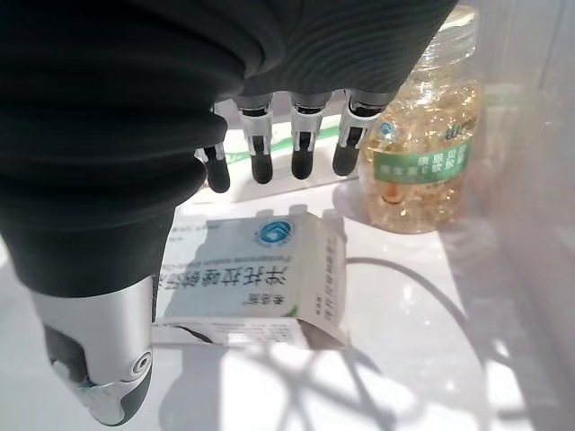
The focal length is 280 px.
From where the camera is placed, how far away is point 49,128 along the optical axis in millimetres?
35

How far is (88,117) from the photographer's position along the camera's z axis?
0.119 ft

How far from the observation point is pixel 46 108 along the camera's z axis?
3.4 centimetres

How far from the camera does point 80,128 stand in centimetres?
3.6

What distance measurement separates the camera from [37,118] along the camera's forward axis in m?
0.034
